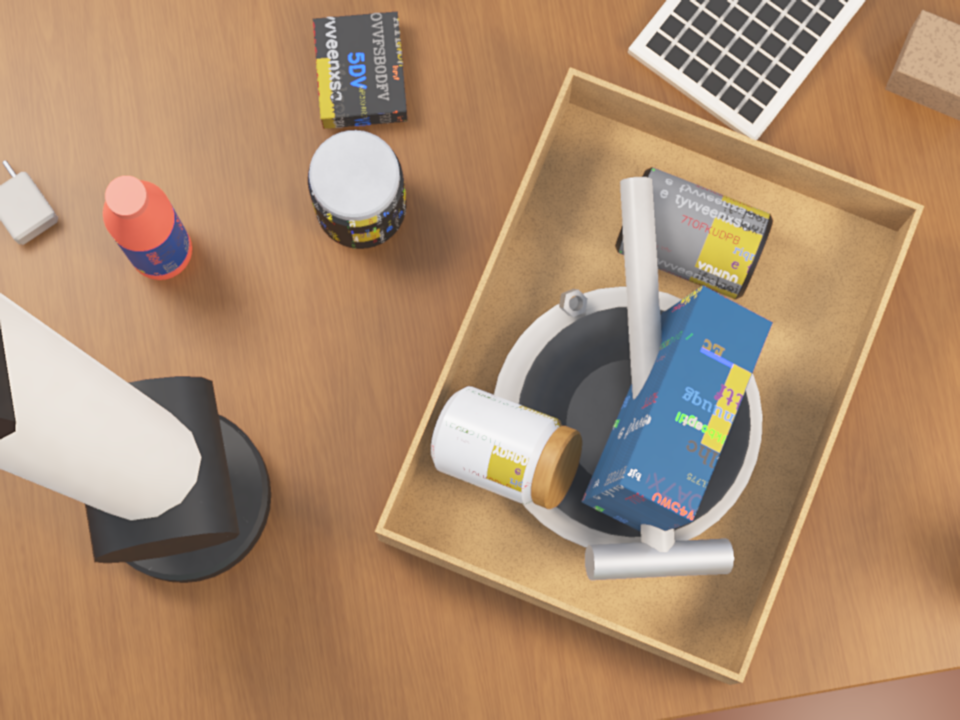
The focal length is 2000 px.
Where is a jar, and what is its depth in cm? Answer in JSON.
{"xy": [506, 448], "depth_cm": 150.8}
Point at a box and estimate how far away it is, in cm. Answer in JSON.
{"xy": [360, 70], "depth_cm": 163.7}
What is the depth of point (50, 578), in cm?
158.8
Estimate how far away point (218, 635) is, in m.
1.58
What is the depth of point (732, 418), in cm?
148.4
